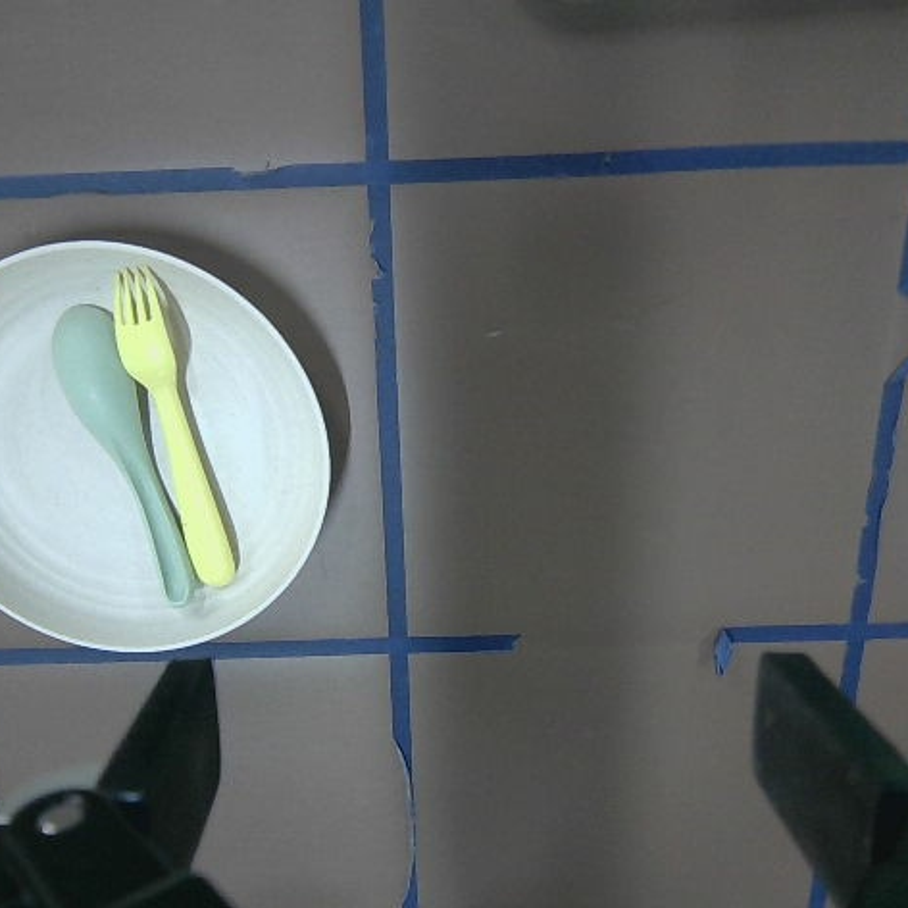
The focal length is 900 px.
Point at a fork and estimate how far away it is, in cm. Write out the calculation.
Pixel: (145, 347)
Edge pixels: (125, 269), (212, 586)
Span in the image = sqrt((212 - 125)^2 + (586 - 269)^2) = 329 px
Real span ≈ 15.6 cm
Depth = focal length * real span / span in the image = 900 * 15.6 / 329 = 42.7 cm
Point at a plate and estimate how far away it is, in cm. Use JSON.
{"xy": [25, 504], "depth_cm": 44.3}
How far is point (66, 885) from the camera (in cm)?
8.6
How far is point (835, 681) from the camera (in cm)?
47.7
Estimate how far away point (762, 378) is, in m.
0.424
